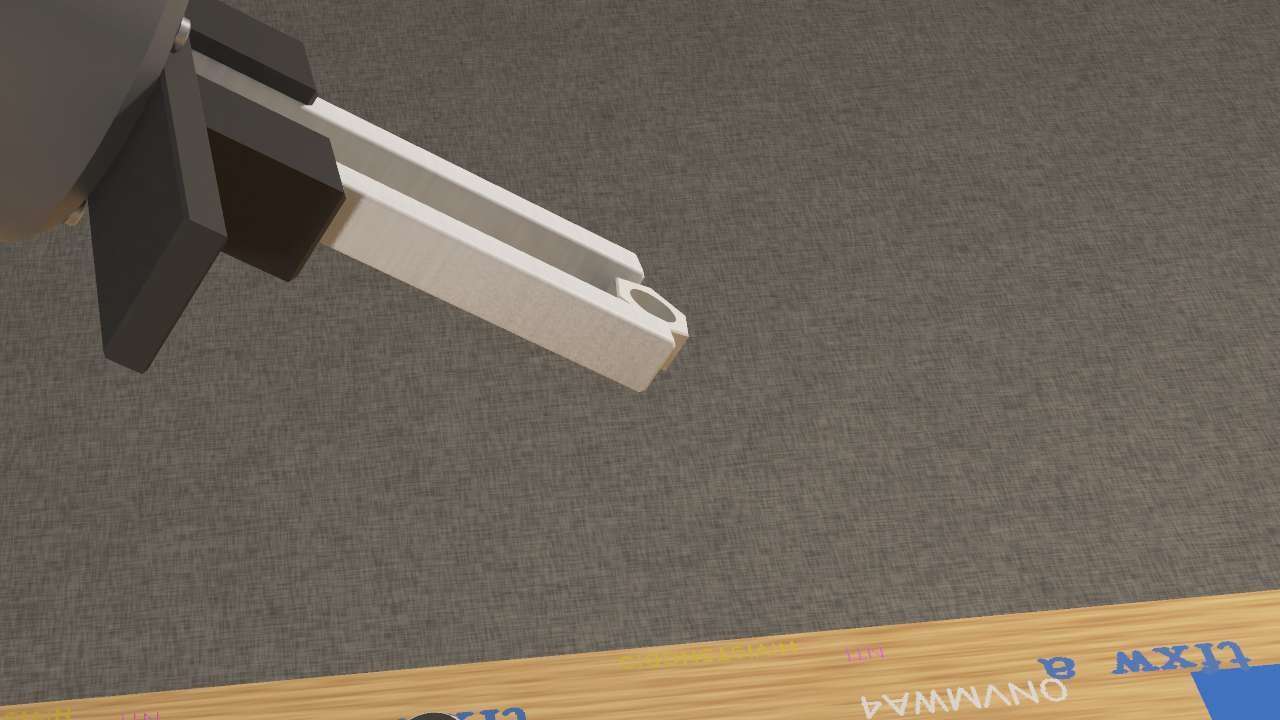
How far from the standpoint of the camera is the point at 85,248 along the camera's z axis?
2.392 m

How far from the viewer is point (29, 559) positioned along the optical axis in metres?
2.035

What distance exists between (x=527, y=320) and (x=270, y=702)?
1.606ft

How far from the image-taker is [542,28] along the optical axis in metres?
2.722

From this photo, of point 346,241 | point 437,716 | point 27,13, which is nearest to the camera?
point 27,13

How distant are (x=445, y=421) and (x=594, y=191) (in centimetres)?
36.1

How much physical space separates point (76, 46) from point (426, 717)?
20.32 inches

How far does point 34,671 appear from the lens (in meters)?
1.930

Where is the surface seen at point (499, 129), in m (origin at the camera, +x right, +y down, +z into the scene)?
(-0.123, -0.202, 2.557)

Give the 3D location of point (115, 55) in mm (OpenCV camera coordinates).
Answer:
(-68, -39, 378)

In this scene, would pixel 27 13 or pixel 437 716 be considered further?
pixel 437 716

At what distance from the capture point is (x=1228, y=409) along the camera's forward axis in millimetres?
2176

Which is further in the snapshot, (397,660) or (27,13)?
(397,660)

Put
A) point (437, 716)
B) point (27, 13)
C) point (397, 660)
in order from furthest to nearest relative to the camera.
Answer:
point (397, 660) > point (437, 716) > point (27, 13)

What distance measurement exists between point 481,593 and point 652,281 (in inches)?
16.75

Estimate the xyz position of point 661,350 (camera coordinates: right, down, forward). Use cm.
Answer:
(0.3, -0.1, 43.1)

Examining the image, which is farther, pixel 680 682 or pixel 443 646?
pixel 443 646

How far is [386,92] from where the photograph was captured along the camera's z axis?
8.588ft

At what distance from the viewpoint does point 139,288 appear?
0.353m

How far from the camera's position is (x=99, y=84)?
14.90 inches

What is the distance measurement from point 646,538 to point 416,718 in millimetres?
1179

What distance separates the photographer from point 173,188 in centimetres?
35.8

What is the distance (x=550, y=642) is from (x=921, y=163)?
71.9 centimetres
